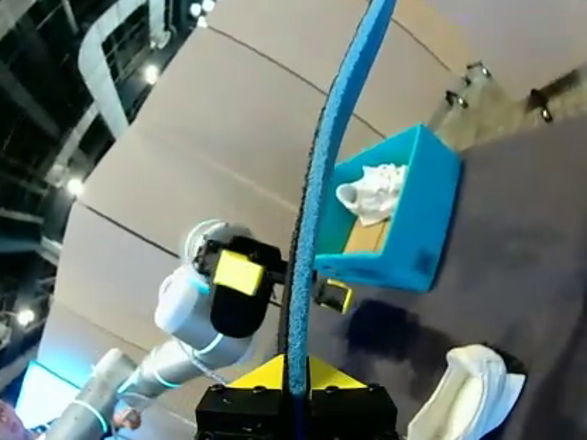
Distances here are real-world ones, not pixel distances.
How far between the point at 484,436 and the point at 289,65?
2.118 m

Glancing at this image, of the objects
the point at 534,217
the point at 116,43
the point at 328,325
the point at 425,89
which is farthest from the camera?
the point at 116,43

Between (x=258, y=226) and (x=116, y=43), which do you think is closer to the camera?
(x=258, y=226)

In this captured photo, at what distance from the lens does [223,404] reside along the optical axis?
7.3 centimetres

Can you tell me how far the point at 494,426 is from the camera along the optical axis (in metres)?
0.242

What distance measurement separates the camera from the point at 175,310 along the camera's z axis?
0.353 m

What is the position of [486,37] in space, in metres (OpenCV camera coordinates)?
(0.977, -0.981, 1.083)

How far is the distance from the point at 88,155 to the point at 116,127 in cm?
86.4

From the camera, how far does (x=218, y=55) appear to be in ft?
5.727

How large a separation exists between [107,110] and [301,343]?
6386 millimetres

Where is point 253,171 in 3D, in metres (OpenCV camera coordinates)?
(-0.266, -0.325, 1.947)

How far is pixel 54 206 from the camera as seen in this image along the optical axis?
15.583ft

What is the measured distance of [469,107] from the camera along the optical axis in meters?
1.841

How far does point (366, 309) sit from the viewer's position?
0.632m

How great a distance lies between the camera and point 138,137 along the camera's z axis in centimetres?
168.5

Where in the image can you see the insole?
[321, 212]

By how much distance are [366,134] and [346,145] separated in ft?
0.605

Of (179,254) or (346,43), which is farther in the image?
(346,43)
